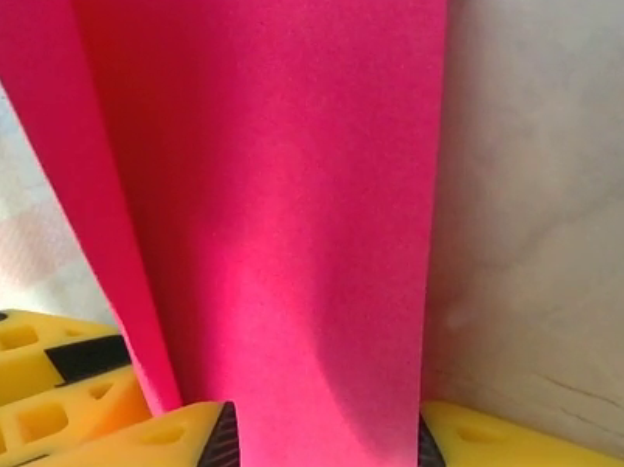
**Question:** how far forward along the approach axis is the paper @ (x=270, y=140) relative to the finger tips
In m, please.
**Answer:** 0.011

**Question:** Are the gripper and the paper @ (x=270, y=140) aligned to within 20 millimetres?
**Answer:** no

